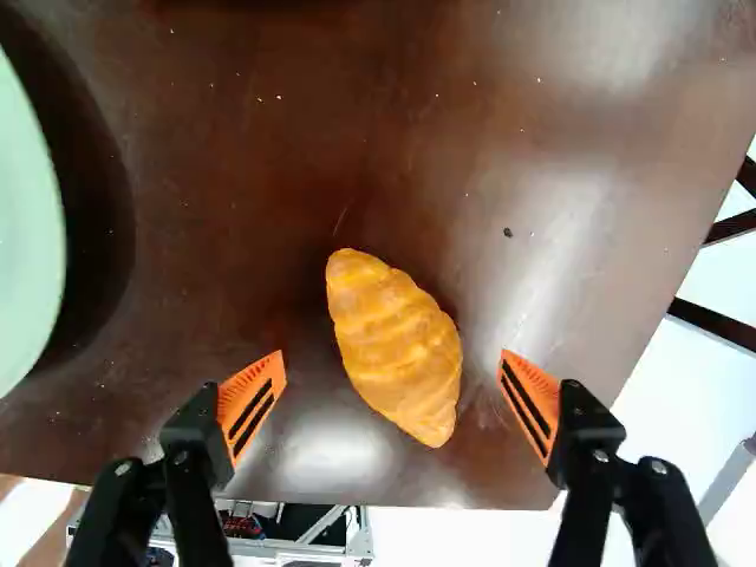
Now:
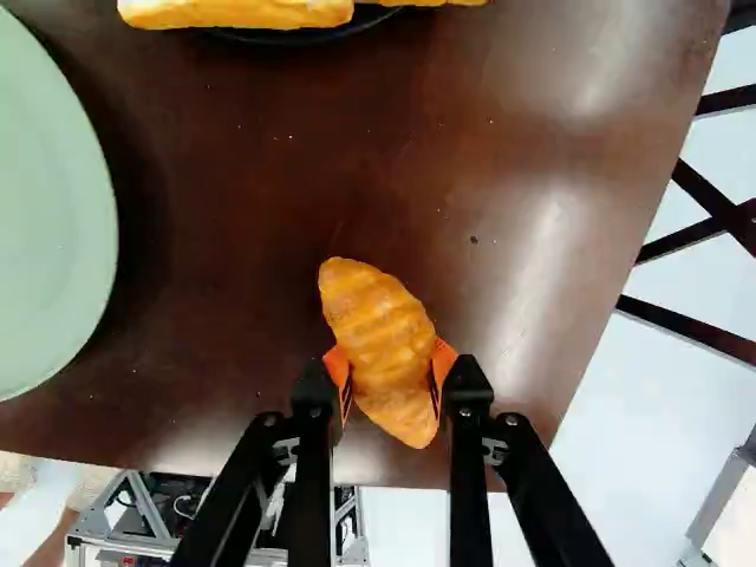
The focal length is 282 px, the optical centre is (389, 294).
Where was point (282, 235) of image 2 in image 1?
[271, 226]
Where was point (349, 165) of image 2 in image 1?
[353, 138]
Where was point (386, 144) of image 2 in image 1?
[401, 110]
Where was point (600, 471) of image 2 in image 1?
hidden
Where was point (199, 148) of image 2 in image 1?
[162, 114]
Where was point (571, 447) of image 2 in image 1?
hidden
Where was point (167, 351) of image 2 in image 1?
[138, 363]
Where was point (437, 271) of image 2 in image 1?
[459, 270]
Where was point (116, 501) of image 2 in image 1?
hidden
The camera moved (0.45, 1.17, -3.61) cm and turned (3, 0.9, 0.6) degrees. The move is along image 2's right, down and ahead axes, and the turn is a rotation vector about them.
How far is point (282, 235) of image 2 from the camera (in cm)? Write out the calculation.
In image 1: (271, 226)
Lens distortion: small
Without the rotation = (271, 226) rotated by (-3, -0.9, -0.6) degrees = (266, 242)
Disparity in x = 266 - 282 = -16 px
Pixels from centre = 266 - 389 = -123 px
Depth = (focal length · move right - pixels from centre · move ahead) / disparity = (282 · 0.45 - (-123) · (-3.61)) / (-16) = (126.9 - 444.03) / (-16) = -317.13 / (-16) = 19.8 cm
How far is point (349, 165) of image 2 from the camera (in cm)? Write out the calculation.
In image 1: (353, 138)
Lens distortion: small
Without the rotation = (353, 138) rotated by (-3, -0.9, -0.6) degrees = (348, 157)
Disparity in y = 157 - 165 = -8 px, too small to triangulate
Depth by eye ≈ 19.0 cm
